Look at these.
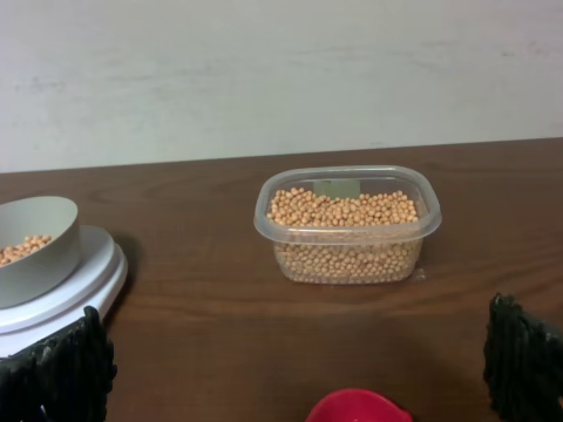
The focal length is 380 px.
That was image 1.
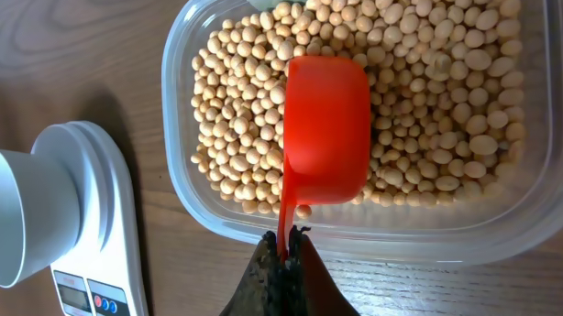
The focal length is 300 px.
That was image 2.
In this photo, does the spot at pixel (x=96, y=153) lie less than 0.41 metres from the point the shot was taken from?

yes

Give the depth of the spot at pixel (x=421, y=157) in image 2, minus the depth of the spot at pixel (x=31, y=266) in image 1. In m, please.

-0.169 metres

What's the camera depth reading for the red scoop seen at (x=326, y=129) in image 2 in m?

~0.104 metres

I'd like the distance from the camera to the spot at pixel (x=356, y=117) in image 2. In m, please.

~0.107 metres

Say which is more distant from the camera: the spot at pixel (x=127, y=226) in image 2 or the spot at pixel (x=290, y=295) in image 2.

the spot at pixel (x=127, y=226) in image 2

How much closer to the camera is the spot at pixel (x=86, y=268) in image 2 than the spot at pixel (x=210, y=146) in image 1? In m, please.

0.324 metres

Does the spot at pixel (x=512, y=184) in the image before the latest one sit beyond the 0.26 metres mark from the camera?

yes

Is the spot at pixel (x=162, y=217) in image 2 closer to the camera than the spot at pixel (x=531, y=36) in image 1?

yes

